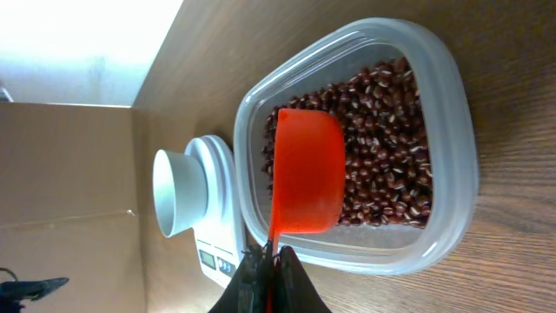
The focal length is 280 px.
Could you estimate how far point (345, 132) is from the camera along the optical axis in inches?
6.64

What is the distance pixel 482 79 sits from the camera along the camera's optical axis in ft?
0.493

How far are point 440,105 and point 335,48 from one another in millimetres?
63

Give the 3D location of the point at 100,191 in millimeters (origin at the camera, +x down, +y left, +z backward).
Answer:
(132, 649, -1037)

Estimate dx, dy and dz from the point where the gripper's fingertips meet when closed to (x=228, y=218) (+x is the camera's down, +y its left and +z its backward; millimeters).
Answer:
(46, 60, -269)

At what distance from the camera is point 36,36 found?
0.618 metres

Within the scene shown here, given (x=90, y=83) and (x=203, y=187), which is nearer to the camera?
(x=203, y=187)

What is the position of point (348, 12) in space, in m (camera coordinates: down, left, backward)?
(-0.114, -0.058, -0.223)

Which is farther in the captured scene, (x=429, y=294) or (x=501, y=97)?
(x=429, y=294)

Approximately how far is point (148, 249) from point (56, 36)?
67.4cm

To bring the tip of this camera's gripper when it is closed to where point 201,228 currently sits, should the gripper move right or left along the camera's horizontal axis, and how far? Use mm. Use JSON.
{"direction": "left", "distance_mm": 110}

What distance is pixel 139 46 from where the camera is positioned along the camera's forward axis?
2.310 feet

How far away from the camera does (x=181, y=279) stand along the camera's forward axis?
64.6 centimetres

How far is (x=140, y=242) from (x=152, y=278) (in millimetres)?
211

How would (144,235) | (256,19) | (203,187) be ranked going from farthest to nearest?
1. (144,235)
2. (203,187)
3. (256,19)

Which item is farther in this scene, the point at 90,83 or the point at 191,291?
the point at 90,83

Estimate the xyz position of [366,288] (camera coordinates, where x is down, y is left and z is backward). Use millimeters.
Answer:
(103, -71, -218)

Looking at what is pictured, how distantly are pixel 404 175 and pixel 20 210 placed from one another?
46.98 inches

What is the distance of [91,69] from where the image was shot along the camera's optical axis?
2.603ft

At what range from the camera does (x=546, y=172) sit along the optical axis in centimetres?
13.1

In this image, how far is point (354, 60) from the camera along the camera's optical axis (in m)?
0.150

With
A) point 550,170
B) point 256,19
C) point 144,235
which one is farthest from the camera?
point 144,235

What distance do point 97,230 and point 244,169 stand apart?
104.4 cm

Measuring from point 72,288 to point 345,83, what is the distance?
47.02 inches

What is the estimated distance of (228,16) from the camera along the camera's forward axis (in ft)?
1.299

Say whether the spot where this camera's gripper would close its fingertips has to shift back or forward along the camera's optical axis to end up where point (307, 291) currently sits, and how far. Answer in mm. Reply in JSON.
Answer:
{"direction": "back", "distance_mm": 32}

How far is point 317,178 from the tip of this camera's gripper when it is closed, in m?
0.032
